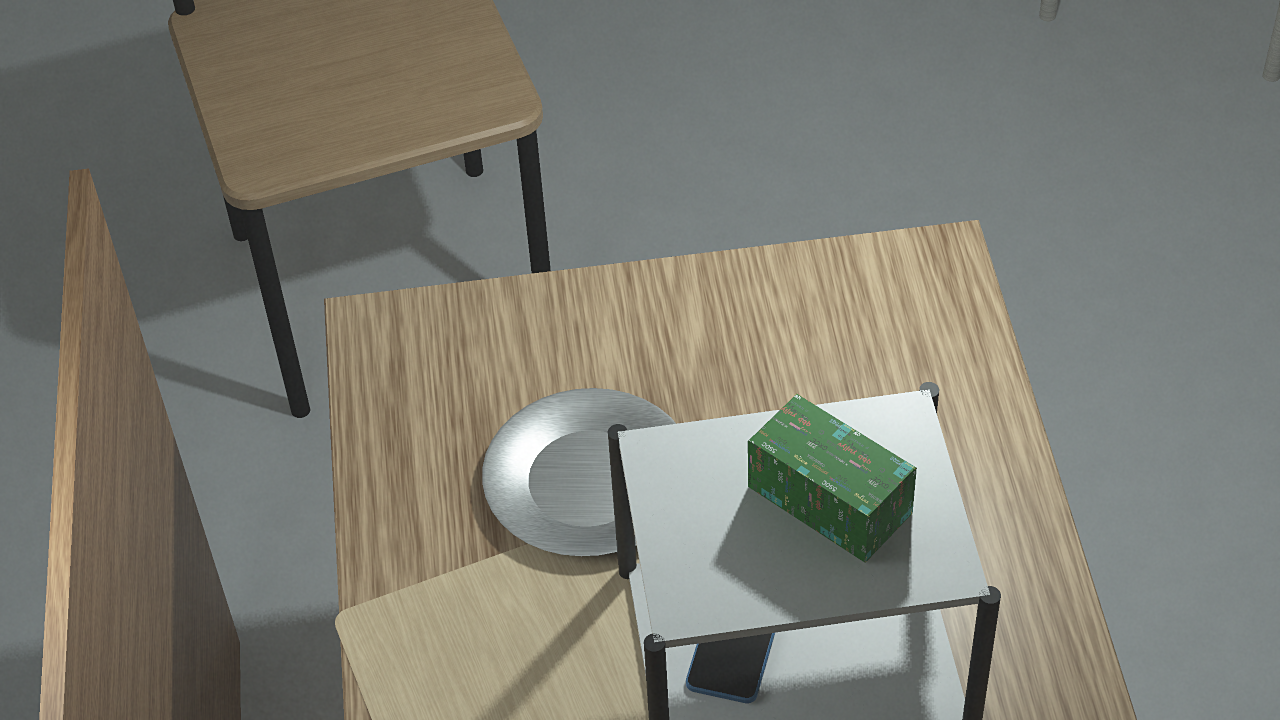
the plate located at (562, 468)/the spot at pixel (52, 98) closer to camera: the plate located at (562, 468)
range to the spot at pixel (722, 523): 198 centimetres
the spot at pixel (890, 672) depth from viewpoint: 212 centimetres
